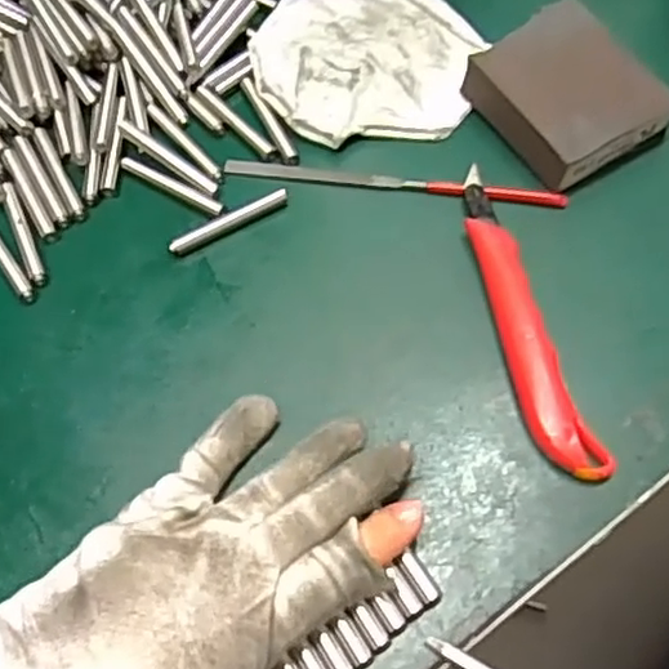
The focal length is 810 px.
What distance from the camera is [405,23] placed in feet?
1.398

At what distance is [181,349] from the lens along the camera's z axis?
0.348 m

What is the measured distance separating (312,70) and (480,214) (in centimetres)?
11.2

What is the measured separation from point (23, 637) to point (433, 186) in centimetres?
24.8

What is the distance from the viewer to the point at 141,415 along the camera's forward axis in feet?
1.102

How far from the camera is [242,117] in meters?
0.407

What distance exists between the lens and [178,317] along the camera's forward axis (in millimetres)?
356

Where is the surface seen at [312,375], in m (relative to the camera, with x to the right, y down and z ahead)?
(-0.009, 0.017, 0.341)

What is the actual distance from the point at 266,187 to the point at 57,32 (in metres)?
0.140

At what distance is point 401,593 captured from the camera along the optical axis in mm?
288

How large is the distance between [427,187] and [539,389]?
11.2cm

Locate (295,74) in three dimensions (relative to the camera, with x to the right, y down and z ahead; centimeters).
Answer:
(-1.9, -12.7, 39.8)

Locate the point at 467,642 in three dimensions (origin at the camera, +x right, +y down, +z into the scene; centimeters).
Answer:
(4.7, 10.8, 28.4)

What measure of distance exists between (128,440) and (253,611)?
0.100 meters

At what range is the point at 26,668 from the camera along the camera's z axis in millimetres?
238

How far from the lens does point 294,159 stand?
1.284 feet

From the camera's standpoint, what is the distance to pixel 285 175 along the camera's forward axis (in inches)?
15.30

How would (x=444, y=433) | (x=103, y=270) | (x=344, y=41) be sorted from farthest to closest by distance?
1. (x=344, y=41)
2. (x=103, y=270)
3. (x=444, y=433)

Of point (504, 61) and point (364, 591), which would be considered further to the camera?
point (504, 61)

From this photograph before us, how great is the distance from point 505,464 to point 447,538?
0.124ft

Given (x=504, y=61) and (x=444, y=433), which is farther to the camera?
(x=504, y=61)

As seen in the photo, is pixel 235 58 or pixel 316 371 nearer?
pixel 316 371

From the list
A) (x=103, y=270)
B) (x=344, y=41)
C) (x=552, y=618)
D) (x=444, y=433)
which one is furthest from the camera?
(x=552, y=618)
